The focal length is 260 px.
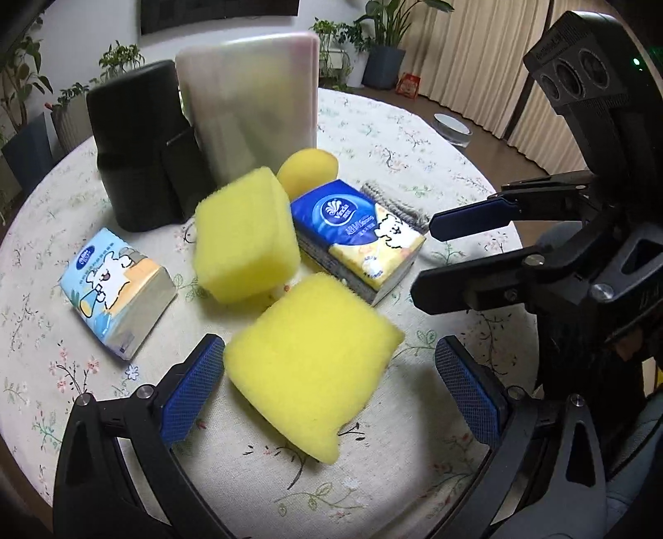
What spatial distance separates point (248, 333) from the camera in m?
0.10

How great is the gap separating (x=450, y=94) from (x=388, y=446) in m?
3.07

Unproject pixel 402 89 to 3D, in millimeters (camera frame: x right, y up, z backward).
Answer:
(780, 1873, -2188)

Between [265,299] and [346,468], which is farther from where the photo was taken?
[265,299]

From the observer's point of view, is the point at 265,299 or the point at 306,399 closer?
the point at 306,399

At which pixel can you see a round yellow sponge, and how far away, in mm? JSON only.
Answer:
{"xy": [306, 165], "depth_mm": 159}

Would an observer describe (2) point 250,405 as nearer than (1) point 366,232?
Yes

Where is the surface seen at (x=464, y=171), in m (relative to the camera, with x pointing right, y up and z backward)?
(0.163, 0.113, -0.264)

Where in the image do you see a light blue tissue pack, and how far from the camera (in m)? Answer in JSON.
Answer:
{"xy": [116, 285], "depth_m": 0.095}

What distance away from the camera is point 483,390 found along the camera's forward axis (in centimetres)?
6.6

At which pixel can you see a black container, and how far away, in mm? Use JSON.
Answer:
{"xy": [140, 145], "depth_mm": 113}

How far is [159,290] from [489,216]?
0.19 meters

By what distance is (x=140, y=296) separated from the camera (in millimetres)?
98

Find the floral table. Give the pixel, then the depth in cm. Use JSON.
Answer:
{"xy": [414, 476], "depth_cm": 8.0}

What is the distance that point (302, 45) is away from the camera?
5.13 inches

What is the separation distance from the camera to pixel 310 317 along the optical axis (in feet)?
0.34

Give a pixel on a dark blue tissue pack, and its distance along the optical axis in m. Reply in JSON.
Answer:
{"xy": [356, 231], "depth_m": 0.136}

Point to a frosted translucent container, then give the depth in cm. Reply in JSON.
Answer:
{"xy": [252, 103], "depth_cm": 14.5}

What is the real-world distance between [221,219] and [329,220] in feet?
0.19

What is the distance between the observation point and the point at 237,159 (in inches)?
6.78

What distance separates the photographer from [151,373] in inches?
3.83

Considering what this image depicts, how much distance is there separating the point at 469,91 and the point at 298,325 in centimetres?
297.2

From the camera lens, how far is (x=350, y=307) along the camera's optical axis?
0.357 ft
